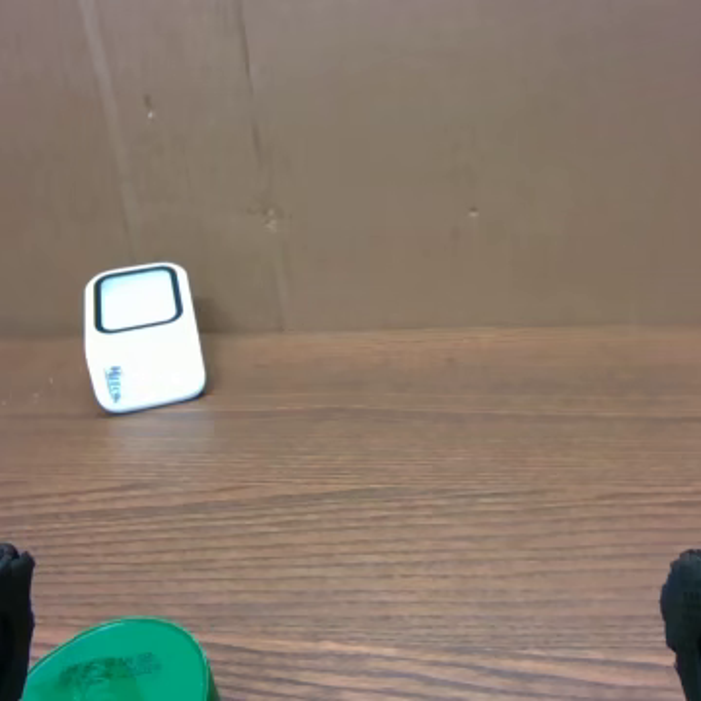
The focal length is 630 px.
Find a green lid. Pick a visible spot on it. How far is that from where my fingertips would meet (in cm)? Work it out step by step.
Where the fingertips would meet: at (363, 580), depth ≈ 9.5 cm
Green lid: at (133, 661), depth ≈ 20.7 cm
Ahead = object depth - fingertip depth = 20.7 - 9.5 = 11.2 cm
Right of the fingertips ≈ -7.6 cm
Down from the fingertips ≈ 6.8 cm
Distance = sqrt(ahead^2 + right^2 + down^2) = sqrt(11.2^2 + (-7.6)^2 + 6.8^2) = 15.1 cm
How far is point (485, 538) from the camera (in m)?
0.363
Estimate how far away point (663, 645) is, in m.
0.291
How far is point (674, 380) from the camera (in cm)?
50.7
